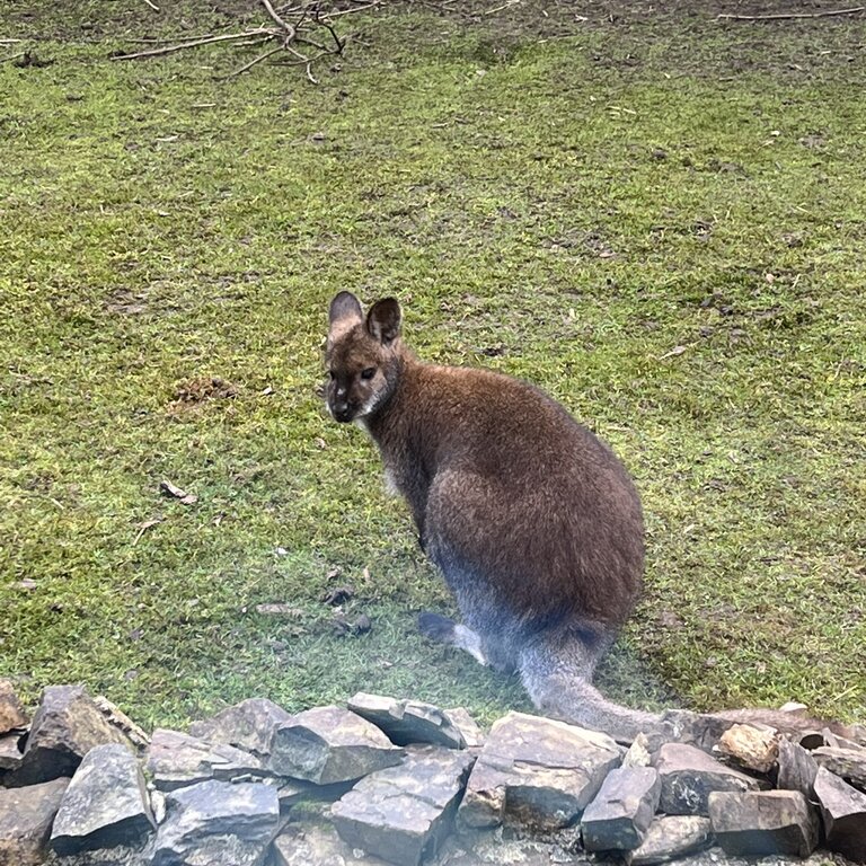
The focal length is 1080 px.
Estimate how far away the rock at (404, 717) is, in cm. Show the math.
Edge pixels: (358, 715), (477, 732)
Real span ≈ 24.5 cm
Apparent span = √((477 - 358)² + (732 - 715)²) = 120 px
Distance from the camera = focal length · real span / apparent span = 1080 · 24.5 / 120 = 220.5 cm
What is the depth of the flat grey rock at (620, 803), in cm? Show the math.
Edge pixels: (641, 766), (599, 852)
Real span ≈ 17.3 cm
Apparent span = √((641 - 599)² + (852 - 766)²) = 96 px
Distance from the camera = focal length · real span / apparent span = 1080 · 17.3 / 96 = 194.6 cm
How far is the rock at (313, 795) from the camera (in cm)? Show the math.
Edge pixels: (278, 789), (355, 783)
Real span ≈ 15.0 cm
Apparent span = √((355 - 278)² + (789 - 783)²) = 77 px
Distance from the camera = focal length · real span / apparent span = 1080 · 15.0 / 77 = 210.4 cm
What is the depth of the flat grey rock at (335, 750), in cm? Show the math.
Edge pixels: (270, 769), (403, 748)
Real span ≈ 26.4 cm
Apparent span = √((403 - 270)² + (769 - 748)²) = 135 px
Distance from the camera = focal length · real span / apparent span = 1080 · 26.4 / 135 = 211.2 cm
